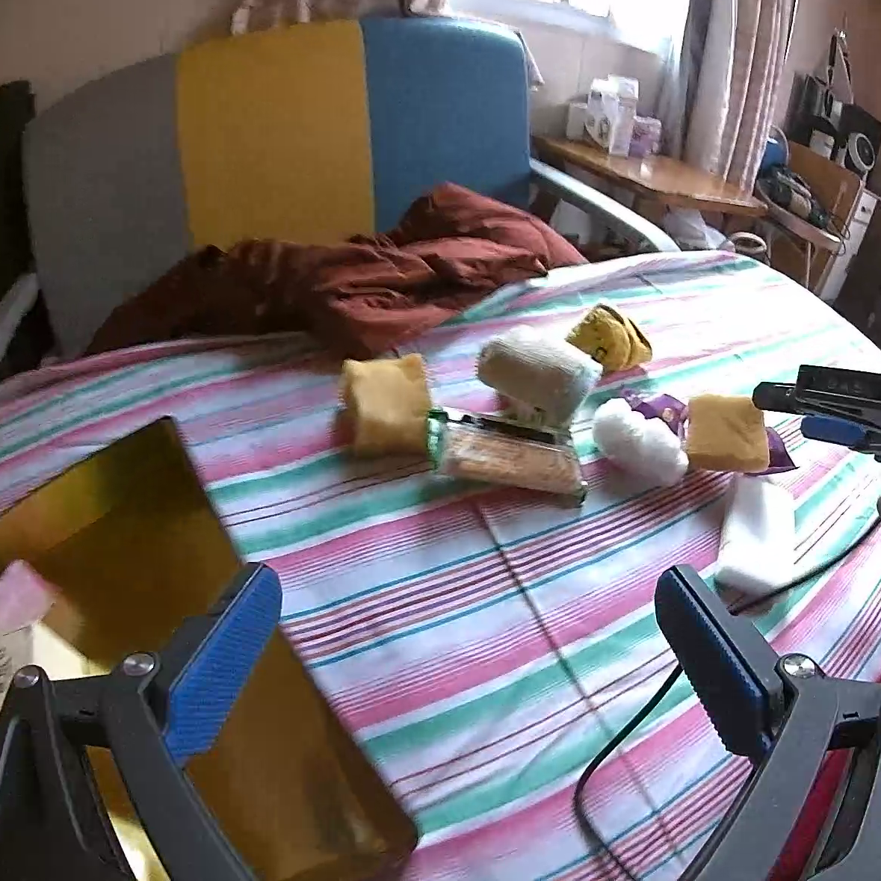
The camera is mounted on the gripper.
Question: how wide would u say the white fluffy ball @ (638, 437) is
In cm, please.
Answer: 4.4 centimetres

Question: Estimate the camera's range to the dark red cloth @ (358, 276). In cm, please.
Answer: 37.9 centimetres

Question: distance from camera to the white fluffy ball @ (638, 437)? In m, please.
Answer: 0.302 metres

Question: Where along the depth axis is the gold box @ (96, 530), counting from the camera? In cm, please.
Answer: 24.2 centimetres

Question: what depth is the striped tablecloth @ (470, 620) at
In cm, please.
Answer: 23.4 centimetres

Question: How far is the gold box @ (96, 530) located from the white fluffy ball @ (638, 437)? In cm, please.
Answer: 39.1 centimetres

